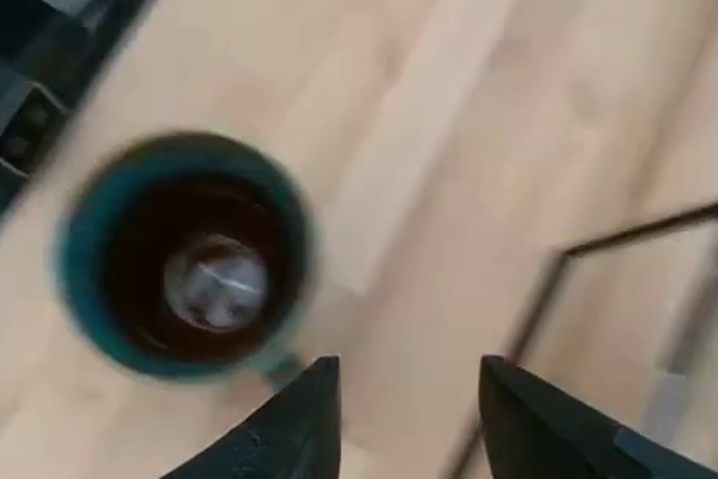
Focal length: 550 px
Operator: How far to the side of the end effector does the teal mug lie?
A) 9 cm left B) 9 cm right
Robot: A) 9 cm left
